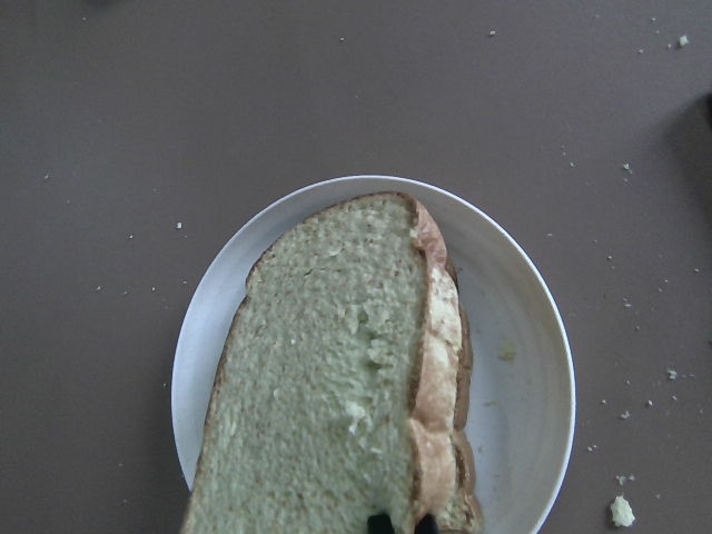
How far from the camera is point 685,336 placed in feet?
0.703

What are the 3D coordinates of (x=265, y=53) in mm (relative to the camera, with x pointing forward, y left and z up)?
(336, 60, 138)

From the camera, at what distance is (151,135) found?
1.178ft

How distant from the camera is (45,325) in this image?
1.176 ft

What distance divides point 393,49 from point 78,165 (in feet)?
0.814

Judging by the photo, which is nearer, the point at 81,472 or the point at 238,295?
the point at 238,295

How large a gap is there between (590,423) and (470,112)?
6.40 inches

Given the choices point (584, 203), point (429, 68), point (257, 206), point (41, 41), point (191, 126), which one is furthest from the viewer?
point (41, 41)

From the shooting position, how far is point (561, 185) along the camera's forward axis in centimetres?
24.7

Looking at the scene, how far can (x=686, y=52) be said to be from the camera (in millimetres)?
238

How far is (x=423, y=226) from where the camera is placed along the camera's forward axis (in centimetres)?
21.8

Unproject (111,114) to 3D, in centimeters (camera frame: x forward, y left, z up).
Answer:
(38.0, 18.2, 11.2)

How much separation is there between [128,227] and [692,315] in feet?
1.074

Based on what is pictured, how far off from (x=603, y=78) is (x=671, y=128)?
4.0 centimetres

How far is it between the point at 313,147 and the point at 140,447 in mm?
206

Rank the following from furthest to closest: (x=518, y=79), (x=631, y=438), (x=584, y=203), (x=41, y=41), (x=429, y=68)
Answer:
1. (x=41, y=41)
2. (x=429, y=68)
3. (x=518, y=79)
4. (x=584, y=203)
5. (x=631, y=438)

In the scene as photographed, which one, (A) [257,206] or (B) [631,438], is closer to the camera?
(B) [631,438]

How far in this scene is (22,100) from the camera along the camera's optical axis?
16.80 inches

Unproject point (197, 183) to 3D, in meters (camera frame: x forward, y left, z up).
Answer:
(0.334, 0.104, 0.054)

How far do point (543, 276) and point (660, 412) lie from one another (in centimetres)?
7.3

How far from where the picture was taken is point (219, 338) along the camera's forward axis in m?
0.282

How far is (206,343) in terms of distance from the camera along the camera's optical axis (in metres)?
0.281
